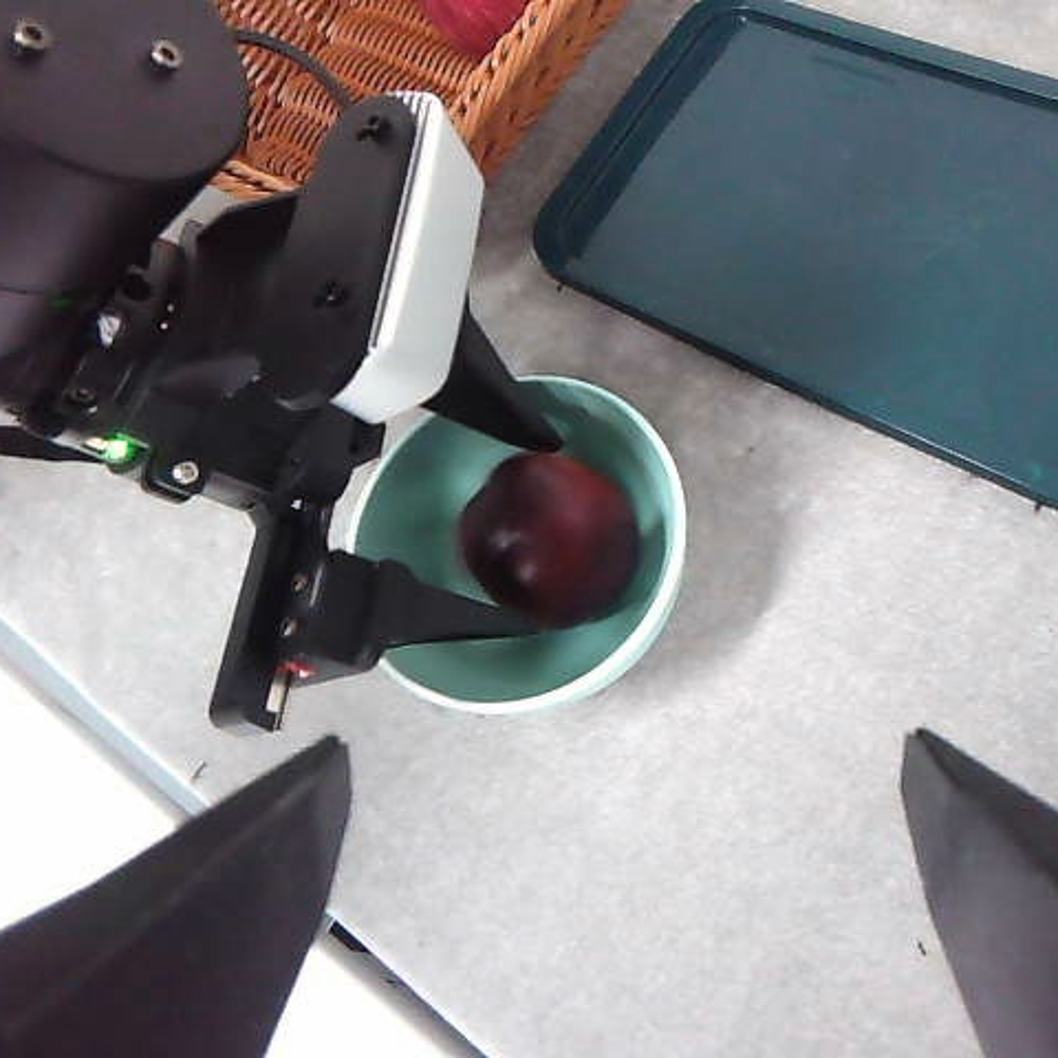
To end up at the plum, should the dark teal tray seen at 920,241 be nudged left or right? left
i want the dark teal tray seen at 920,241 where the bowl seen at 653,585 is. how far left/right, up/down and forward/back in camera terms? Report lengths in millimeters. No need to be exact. left 106 mm, then down 132 mm, then back 46 mm
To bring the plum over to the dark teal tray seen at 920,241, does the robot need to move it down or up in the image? up
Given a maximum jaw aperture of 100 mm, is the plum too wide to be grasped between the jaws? no
